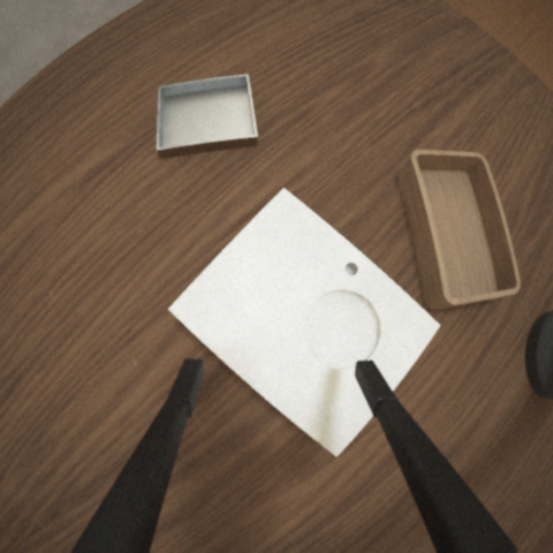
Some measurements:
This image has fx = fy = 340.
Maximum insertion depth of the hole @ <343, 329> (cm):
0.7
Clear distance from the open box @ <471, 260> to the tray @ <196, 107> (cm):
12.9
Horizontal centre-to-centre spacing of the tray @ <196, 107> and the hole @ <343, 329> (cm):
21.9
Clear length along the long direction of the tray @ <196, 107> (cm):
8.3
